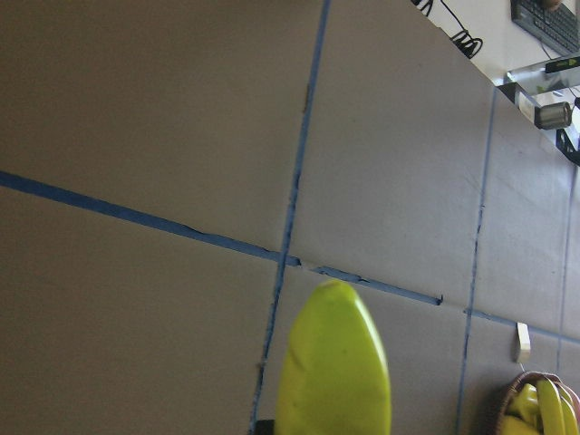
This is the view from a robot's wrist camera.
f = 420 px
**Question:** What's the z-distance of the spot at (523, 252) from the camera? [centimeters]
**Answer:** 89.3

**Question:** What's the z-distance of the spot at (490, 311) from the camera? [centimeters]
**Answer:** 78.7

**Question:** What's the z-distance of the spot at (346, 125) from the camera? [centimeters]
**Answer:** 53.3

